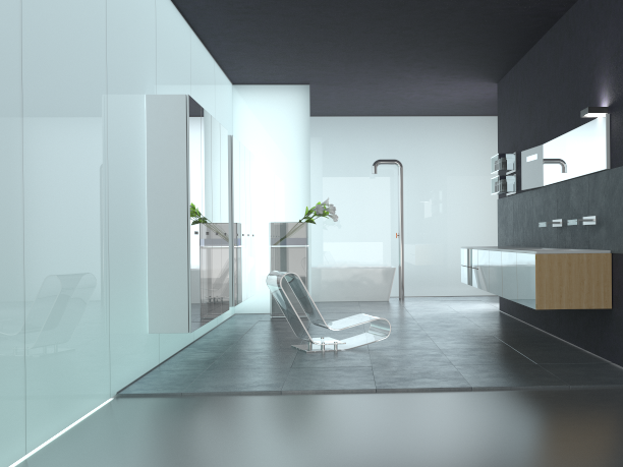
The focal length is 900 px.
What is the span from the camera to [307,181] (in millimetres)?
14960

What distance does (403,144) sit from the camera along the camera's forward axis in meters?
18.7

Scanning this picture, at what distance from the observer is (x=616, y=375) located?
7.66 meters

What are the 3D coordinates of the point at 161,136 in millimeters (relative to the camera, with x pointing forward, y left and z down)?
(8531, 1381, -894)

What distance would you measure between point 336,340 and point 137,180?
310 centimetres

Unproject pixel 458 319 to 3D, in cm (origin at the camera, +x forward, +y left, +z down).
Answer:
(1327, -218, 129)

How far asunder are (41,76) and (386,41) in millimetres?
6761

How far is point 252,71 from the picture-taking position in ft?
45.7

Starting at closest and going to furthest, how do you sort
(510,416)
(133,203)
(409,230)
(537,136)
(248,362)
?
(510,416)
(133,203)
(248,362)
(537,136)
(409,230)

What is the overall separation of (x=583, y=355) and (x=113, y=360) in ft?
15.3

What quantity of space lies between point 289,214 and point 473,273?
3.67 meters

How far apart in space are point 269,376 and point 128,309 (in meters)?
1.35

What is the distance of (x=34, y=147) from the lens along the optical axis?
5530mm

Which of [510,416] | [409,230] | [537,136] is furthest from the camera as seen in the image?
[409,230]

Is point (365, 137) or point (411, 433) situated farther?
point (365, 137)

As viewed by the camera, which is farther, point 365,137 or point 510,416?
point 365,137

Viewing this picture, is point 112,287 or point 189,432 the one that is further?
point 112,287

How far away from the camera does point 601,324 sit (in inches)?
346

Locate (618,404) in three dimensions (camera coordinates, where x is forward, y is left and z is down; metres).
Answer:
(6.44, -2.25, 1.26)

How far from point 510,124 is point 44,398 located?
31.7ft

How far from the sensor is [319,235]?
739 inches

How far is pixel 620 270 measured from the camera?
815cm

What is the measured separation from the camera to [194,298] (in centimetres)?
872
